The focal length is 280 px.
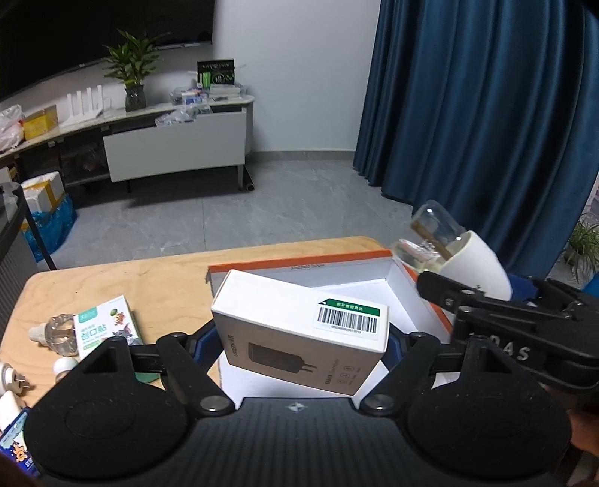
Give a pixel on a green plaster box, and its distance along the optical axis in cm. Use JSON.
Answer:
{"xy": [109, 326], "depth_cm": 22.5}

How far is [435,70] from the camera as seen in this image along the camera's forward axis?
946mm

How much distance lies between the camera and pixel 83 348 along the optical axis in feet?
0.657

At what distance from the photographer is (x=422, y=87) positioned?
1025mm

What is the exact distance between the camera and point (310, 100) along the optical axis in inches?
57.17

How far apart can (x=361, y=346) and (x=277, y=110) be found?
1.618m

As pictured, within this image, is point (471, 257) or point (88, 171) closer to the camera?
point (471, 257)

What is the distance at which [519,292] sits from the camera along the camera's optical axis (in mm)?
157

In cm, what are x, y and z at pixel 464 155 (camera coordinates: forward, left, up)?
(93.2, -66.1, 40.8)

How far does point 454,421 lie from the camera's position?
4.7cm

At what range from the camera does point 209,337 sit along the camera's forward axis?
0.111 m

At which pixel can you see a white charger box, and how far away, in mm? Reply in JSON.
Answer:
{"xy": [300, 333], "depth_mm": 98}

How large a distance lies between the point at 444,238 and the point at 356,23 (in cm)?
168.1

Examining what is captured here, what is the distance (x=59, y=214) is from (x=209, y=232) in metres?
0.727

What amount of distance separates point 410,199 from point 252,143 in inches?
37.14

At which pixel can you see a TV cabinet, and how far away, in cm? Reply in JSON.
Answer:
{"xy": [172, 146], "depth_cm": 98.1}

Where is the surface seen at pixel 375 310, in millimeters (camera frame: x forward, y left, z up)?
(106, -30, -21)

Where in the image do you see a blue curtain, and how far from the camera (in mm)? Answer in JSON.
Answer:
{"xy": [487, 112], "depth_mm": 743}

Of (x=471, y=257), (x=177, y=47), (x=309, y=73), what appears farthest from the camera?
(x=309, y=73)

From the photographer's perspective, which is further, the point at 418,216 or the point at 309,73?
the point at 309,73

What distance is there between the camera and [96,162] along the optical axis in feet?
3.382

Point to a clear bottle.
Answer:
[60,333]

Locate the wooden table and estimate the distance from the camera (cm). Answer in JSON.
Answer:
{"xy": [150, 277], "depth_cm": 32.4}
